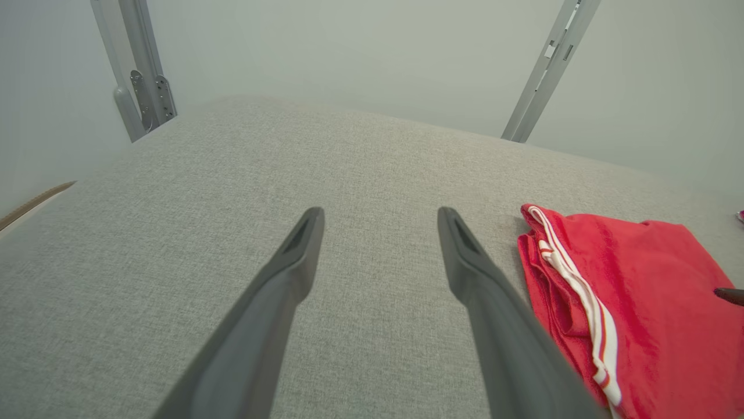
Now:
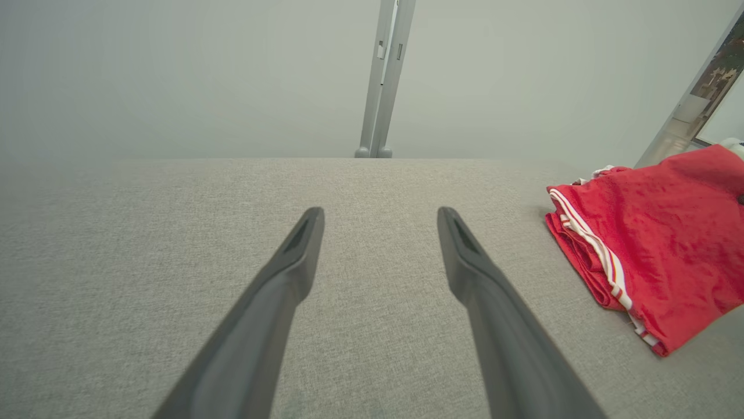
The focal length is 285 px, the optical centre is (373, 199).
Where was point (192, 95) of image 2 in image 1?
[377, 68]
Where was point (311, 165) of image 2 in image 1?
[479, 136]
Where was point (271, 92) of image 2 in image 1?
[439, 74]
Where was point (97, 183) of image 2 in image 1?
[337, 116]
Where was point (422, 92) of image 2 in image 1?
[584, 94]
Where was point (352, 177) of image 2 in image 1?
[516, 151]
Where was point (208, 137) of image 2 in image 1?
[378, 105]
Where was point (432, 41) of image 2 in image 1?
[609, 45]
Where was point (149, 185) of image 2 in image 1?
[371, 124]
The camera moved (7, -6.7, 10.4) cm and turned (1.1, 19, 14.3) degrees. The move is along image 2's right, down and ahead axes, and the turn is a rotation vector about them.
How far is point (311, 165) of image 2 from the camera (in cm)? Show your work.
Match in image 1: (479, 136)
Lens distortion: small
Corrected for the turn = (479, 136) rotated by (-1.1, -19, -14.3) degrees = (364, 134)
Disparity in x = 364 − 311 = 53 px
Pixels from centre = 364 − 373 = -9 px
Depth = (focal length × move right − pixels from centre × move ahead) ÷ disparity = (285 × 7 − (-9) × 10.4) ÷ 53 = (1995 − (-93.6)) ÷ 53 = 2088.6 ÷ 53 = 39.4 cm
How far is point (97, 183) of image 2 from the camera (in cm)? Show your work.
Match in image 1: (337, 116)
Lens distortion: too large to triangulate
Depth by eye ≈ 28.3 cm
